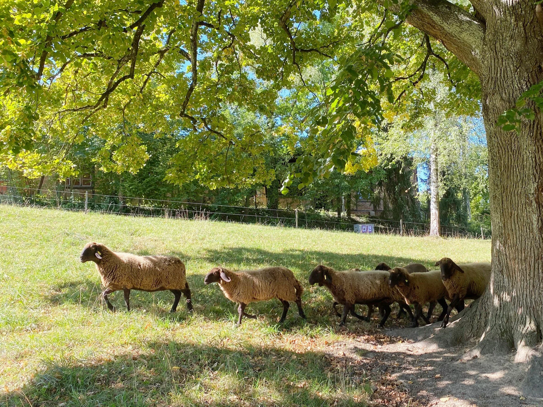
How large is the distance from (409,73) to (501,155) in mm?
8664

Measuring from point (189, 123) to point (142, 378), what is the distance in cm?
736

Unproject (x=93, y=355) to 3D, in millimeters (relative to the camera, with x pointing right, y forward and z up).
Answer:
(-2362, 4711, -2013)

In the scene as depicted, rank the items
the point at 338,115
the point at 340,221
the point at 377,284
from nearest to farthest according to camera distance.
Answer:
1. the point at 338,115
2. the point at 377,284
3. the point at 340,221

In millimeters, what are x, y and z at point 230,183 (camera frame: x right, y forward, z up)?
(-1241, 10617, 598)

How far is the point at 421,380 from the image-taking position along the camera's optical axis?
4.61 meters

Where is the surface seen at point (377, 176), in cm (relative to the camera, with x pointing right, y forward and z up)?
(834, 2797, 214)

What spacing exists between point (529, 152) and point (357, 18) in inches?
414

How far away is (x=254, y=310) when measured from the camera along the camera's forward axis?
721cm

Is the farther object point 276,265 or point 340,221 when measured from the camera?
point 340,221

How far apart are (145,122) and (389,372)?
1005 cm

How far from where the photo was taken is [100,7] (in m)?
6.41

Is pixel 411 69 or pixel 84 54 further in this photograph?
pixel 411 69

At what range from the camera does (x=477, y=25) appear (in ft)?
15.9

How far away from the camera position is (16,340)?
498 cm

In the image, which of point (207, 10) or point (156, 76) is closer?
point (207, 10)

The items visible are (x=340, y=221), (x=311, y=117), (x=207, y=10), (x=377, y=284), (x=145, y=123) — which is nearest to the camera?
(x=311, y=117)

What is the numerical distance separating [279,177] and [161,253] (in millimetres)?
15698

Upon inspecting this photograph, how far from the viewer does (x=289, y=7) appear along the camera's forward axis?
27.6 feet

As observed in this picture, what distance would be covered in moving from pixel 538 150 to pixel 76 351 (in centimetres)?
646

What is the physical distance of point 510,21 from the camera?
4465mm

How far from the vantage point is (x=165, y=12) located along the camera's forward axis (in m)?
7.79

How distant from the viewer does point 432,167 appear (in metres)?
22.1
